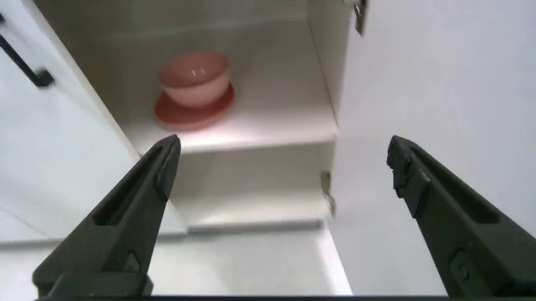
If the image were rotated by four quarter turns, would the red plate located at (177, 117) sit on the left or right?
left
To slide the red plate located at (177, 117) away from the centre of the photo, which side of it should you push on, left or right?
right
